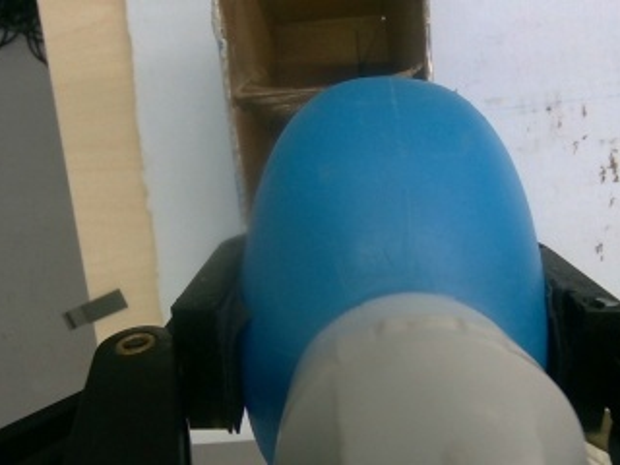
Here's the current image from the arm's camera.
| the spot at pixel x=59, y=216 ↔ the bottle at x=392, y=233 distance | 49 in |
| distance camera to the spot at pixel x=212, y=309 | 3 in |
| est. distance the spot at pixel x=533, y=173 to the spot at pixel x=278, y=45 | 10 in |
